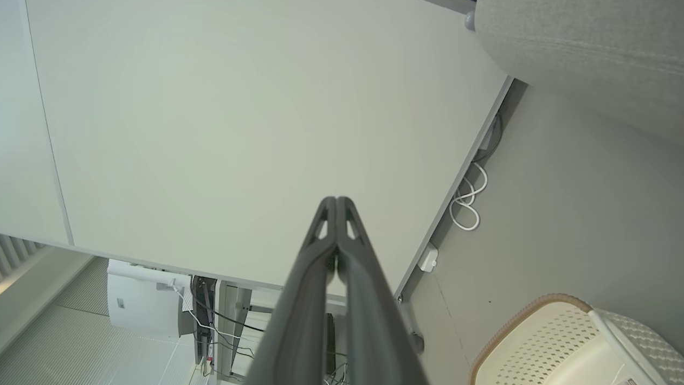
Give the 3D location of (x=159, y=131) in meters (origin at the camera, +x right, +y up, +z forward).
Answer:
(-0.481, 0.160, 0.682)

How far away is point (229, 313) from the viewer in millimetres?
1233

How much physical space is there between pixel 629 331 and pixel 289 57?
73.0 cm

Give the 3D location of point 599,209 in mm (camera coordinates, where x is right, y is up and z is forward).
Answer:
(461, -30, 459)

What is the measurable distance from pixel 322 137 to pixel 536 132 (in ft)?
1.734

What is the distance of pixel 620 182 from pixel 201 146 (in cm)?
90.5

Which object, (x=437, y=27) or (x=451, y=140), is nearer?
(x=437, y=27)

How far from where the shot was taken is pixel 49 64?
0.584 meters

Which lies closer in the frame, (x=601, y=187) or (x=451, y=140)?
(x=601, y=187)

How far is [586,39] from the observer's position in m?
0.195

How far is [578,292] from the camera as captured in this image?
1.522 ft

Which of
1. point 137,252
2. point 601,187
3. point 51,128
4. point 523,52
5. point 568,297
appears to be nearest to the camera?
point 523,52

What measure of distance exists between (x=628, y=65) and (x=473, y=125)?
22.54 inches

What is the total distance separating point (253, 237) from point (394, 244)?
18.55 inches

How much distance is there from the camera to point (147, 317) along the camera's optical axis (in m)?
1.291

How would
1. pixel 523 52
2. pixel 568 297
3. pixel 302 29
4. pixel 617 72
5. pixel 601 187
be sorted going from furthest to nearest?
pixel 302 29 > pixel 601 187 > pixel 568 297 > pixel 523 52 > pixel 617 72

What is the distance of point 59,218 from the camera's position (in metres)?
0.810

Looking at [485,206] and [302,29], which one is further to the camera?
[485,206]

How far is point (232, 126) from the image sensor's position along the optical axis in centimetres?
68.5

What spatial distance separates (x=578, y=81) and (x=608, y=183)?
347 mm

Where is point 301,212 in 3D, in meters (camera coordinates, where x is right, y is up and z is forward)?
(-0.126, -0.064, 0.828)

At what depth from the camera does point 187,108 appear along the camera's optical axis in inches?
25.82

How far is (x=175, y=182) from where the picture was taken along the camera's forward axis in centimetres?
75.8
